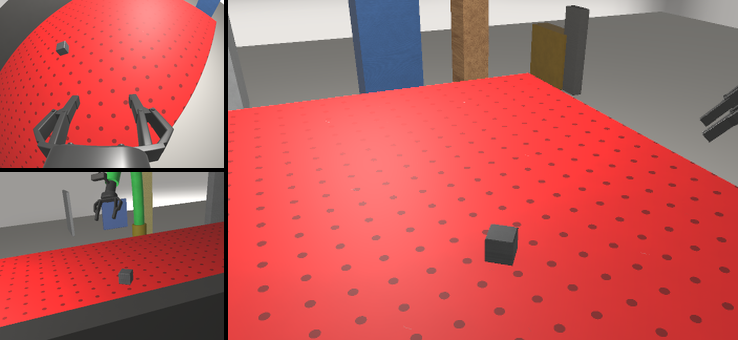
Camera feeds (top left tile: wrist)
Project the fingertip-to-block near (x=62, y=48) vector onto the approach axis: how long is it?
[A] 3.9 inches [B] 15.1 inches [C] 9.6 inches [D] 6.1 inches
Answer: [C] 9.6 inches
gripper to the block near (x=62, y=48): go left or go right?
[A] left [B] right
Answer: [A] left
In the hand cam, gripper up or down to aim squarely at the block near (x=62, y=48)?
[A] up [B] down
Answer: [A] up
